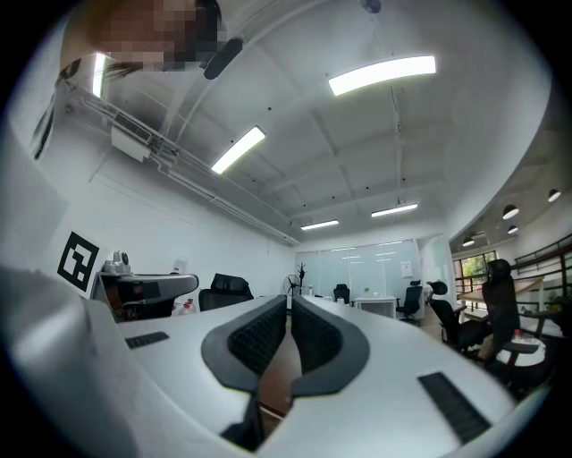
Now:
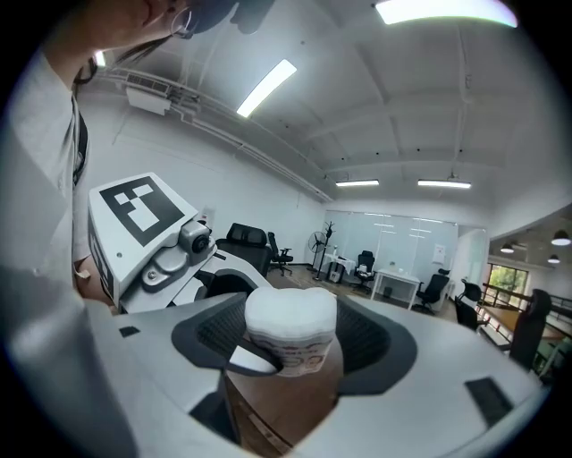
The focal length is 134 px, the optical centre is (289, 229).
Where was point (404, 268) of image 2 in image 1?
[378, 291]
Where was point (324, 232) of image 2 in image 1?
[297, 274]
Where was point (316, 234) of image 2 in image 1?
[290, 277]
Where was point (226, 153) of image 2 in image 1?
[198, 205]
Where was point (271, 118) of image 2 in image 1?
[240, 173]
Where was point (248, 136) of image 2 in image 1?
[219, 189]
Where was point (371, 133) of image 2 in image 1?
[326, 181]
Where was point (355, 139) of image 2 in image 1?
[313, 187]
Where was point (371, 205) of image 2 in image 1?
[335, 242]
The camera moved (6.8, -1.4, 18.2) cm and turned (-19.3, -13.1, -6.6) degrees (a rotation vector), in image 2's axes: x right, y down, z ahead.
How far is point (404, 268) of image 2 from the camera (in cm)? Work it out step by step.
In image 1: (378, 291)
Lens distortion: too large to triangulate
Depth ≈ 296.3 cm
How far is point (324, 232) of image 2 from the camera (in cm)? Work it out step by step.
In image 1: (297, 274)
Lens distortion: small
With the camera's turn undone = (297, 274) rotated by (19.3, 13.1, 6.6) degrees = (325, 230)
Disparity in y = 230 − 232 = -2 px, too small to triangulate
Depth ≈ 512.1 cm
